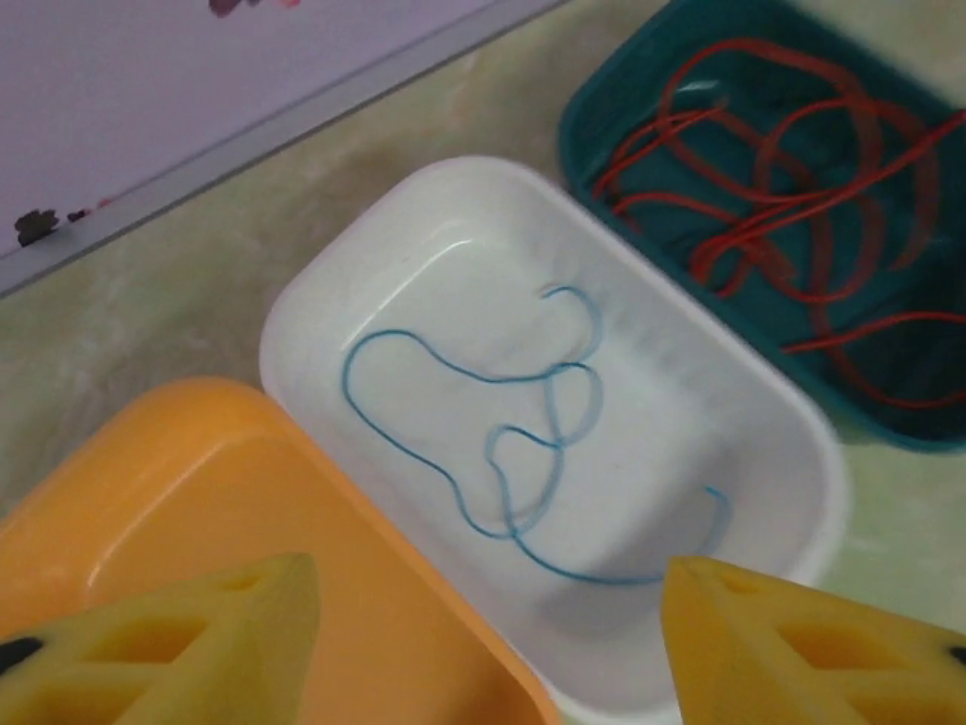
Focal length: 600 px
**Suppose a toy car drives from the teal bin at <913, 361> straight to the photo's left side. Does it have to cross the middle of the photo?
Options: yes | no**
yes

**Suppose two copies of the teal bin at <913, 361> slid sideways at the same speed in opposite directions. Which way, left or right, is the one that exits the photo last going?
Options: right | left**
left

